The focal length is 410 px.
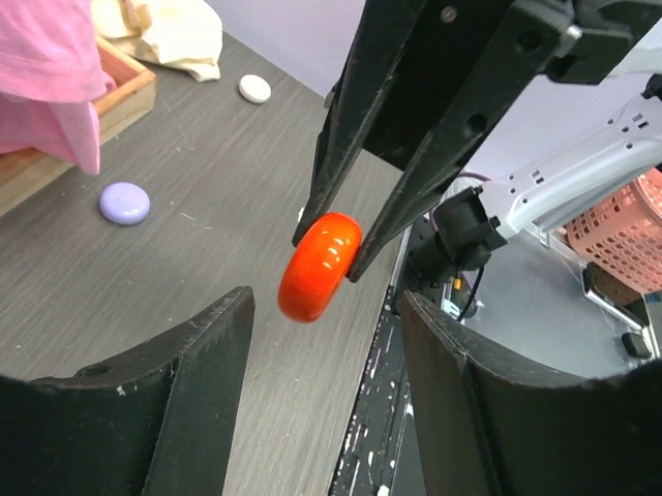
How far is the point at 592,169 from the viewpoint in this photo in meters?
0.42

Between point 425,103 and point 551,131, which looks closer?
point 425,103

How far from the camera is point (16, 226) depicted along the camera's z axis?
380 mm

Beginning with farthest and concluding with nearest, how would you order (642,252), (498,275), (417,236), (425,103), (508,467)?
(642,252), (498,275), (417,236), (425,103), (508,467)

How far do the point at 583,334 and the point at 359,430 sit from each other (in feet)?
1.63

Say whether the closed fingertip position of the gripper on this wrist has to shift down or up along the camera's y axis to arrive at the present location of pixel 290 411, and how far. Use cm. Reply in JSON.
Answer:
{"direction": "down", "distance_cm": 14.6}

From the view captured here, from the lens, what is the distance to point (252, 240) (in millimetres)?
495

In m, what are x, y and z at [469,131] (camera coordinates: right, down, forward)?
(0.054, -0.046, 0.158)

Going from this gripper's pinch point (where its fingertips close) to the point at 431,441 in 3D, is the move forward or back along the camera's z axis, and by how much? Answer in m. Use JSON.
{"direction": "back", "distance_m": 0.047}

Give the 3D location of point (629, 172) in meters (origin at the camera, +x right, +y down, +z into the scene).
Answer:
(0.311, -0.081, 0.418)

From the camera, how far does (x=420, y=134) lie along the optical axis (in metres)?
0.20

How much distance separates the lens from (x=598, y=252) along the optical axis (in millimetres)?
809

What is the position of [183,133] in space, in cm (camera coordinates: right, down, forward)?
(-19.6, -15.4, 53.5)

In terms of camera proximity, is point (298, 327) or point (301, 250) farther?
point (298, 327)

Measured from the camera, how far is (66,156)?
35.5 centimetres

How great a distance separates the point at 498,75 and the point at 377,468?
394mm

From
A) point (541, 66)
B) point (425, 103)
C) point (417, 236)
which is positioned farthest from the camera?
point (417, 236)

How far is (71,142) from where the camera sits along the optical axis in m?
0.32

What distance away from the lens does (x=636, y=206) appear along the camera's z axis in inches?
28.93

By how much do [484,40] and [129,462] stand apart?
17.4 centimetres

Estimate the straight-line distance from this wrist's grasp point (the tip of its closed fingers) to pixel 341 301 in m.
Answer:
0.36

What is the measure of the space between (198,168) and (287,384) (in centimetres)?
28.9

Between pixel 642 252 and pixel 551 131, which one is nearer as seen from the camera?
pixel 551 131

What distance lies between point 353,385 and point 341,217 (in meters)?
0.34

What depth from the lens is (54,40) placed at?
0.612 feet

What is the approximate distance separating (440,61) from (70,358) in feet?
1.20

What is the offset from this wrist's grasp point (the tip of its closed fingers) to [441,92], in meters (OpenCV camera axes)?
(0.051, -0.087, 0.030)
